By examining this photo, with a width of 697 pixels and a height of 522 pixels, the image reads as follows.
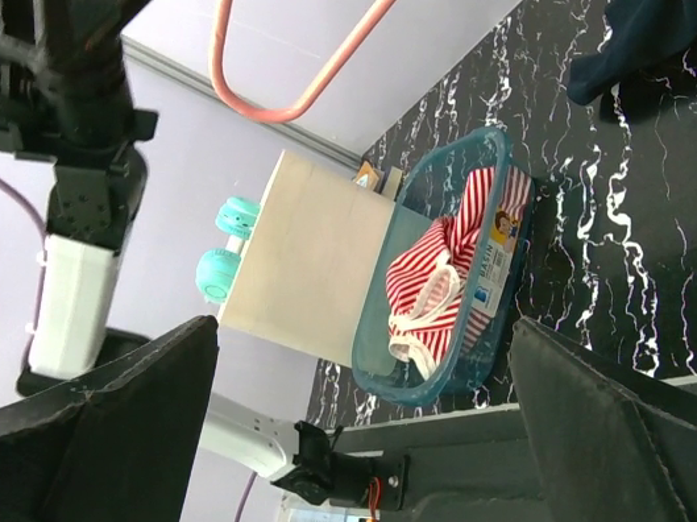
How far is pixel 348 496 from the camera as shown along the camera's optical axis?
2.306ft

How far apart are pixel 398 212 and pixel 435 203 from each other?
6.6cm

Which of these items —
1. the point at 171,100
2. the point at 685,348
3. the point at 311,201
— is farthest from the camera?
the point at 171,100

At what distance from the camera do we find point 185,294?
102.3 centimetres

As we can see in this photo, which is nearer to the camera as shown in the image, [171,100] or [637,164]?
[637,164]

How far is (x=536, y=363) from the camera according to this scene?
0.12 m

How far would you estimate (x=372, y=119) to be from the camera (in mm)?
1217

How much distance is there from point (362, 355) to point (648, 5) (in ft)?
1.78

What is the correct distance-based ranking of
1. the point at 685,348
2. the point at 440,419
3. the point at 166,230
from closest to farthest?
the point at 685,348, the point at 440,419, the point at 166,230

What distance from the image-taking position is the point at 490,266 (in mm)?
585

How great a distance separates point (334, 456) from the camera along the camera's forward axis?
0.70 m

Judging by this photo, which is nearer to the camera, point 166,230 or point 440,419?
point 440,419

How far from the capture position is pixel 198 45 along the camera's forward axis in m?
1.11

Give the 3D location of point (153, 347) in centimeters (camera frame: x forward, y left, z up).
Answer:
(12.0, 4.5, -2.0)

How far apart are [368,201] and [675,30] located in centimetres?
44.6

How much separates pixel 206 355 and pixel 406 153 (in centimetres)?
99.2

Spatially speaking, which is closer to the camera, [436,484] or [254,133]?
[436,484]

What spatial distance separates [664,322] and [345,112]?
0.92 meters

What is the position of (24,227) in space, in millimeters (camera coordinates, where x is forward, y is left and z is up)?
(942, 586, 61)

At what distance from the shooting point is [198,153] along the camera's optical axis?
1.14 meters

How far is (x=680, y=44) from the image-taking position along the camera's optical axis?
502 mm

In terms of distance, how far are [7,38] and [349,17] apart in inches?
32.69

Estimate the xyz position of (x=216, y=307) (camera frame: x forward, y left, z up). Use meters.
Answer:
(1.045, 0.264, -0.094)
